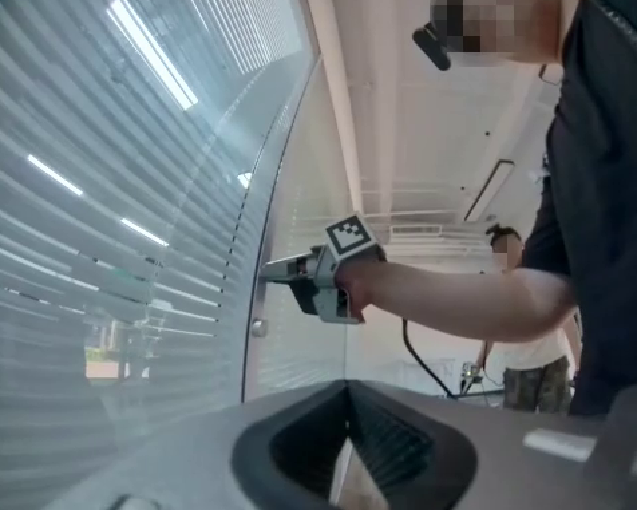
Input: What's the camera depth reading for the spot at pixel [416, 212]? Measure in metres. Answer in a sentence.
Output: I'd say 3.42 metres.
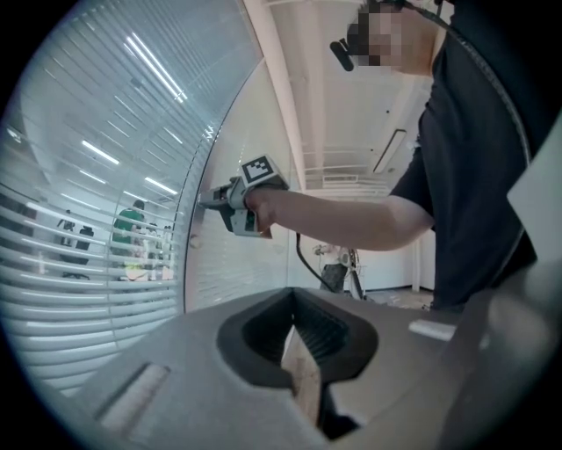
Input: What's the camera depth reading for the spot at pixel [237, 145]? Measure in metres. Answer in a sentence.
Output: I'd say 0.45 metres.
